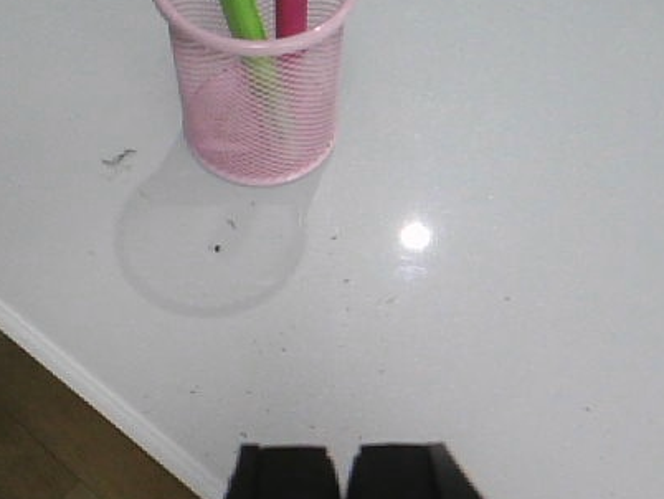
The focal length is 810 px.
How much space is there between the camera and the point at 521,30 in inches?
18.97

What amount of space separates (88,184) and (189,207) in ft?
0.172

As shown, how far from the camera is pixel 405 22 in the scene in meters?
0.481

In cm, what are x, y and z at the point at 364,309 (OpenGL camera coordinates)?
(1.5, -2.8, -38.2)

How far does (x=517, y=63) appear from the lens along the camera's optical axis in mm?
468

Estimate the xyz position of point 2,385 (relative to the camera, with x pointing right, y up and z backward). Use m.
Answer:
(-0.472, -0.195, -1.162)

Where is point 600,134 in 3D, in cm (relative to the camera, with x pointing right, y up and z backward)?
(14.5, 6.2, -44.4)

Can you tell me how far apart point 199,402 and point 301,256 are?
0.286 ft

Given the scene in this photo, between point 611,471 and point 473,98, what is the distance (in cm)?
21.2

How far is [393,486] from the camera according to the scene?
10.4 centimetres

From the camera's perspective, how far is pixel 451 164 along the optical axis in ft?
1.406

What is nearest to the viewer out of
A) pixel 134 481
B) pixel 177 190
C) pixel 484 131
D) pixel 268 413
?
pixel 268 413

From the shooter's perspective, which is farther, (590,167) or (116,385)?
(590,167)

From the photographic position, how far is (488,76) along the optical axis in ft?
1.514

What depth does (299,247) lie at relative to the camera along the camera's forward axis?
15.67 inches

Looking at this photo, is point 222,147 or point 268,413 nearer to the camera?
point 268,413

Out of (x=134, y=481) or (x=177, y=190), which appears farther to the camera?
(x=134, y=481)

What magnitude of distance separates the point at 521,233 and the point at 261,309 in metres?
0.136

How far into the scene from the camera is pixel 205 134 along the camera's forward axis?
1.294 ft

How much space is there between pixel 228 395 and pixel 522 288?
149 mm

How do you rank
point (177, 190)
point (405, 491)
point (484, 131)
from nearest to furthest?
point (405, 491) < point (177, 190) < point (484, 131)

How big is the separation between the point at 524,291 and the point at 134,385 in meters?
0.187

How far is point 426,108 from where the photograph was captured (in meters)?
0.448
